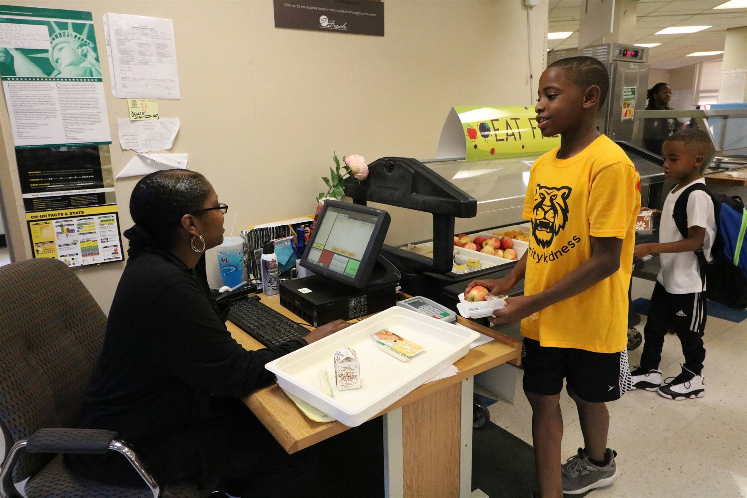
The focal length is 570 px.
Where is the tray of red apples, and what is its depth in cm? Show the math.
Position in the image: (491, 245)
Endpoints: (454, 239), (525, 250)
Size in pixels = √((525 − 454)² + (250 − 239)²) = 72 px
True size ≈ 33.3 cm
Distance = focal length × true size / size in pixels = 570 × 33.3 / 72 = 263.6 cm
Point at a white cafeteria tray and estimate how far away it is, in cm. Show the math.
Position in the image: (373, 363)
Endpoints: (283, 388), (477, 333)
Size in pixels = √((477 − 283)² + (388 − 333)²) = 202 px
True size ≈ 57.7 cm
Distance = focal length × true size / size in pixels = 570 × 57.7 / 202 = 162.8 cm
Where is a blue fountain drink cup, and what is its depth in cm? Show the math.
Position in the image: (231, 260)
Endpoints: (231, 237), (231, 286)
Size in pixels = 286 − 237 = 49 px
True size ≈ 21.1 cm
Distance = focal length × true size / size in pixels = 570 × 21.1 / 49 = 245.4 cm
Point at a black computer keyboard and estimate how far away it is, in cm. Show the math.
Position in the image: (264, 322)
Endpoints: (231, 307), (302, 337)
Size in pixels = √((302 − 231)² + (337 − 307)²) = 77 px
True size ≈ 26.8 cm
Distance = focal length × true size / size in pixels = 570 × 26.8 / 77 = 198.4 cm
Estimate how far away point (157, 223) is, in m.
1.592
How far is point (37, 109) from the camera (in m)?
2.097
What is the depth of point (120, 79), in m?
2.204
